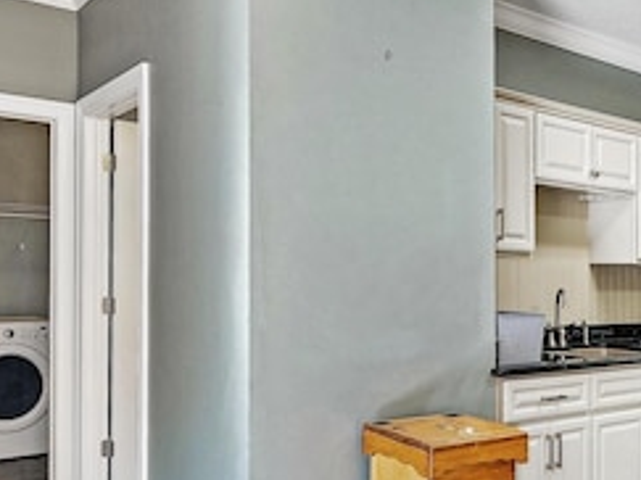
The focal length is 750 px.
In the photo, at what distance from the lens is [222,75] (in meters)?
2.47

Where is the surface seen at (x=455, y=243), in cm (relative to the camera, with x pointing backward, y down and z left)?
(-283, 2, -50)

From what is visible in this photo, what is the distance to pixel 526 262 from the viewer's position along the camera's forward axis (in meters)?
4.12

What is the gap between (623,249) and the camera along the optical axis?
427 cm

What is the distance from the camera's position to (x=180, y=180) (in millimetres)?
2729

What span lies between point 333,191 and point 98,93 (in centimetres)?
146

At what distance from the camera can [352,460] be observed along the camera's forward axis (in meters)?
2.46

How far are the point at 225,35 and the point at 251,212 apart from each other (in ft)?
1.96

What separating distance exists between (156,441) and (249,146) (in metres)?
1.28

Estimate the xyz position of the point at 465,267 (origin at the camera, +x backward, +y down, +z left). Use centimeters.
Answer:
(-286, 11, -55)

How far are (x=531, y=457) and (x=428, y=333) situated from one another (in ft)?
2.67

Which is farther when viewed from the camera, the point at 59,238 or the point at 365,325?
the point at 59,238

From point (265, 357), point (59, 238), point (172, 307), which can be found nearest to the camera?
point (265, 357)

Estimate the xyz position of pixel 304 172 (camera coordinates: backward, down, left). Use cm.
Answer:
(-243, -21, 5)

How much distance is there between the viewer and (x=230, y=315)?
2362 mm

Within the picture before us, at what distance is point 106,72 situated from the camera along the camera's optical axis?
3374mm

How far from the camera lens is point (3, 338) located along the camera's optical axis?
15.5ft

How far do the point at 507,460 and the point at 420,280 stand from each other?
705 millimetres

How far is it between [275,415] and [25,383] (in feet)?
10.2

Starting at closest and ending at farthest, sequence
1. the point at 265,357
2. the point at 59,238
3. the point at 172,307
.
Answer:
the point at 265,357 < the point at 172,307 < the point at 59,238

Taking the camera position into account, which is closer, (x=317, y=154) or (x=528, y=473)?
(x=317, y=154)

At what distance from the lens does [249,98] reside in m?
2.33

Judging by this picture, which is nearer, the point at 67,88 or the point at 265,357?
the point at 265,357
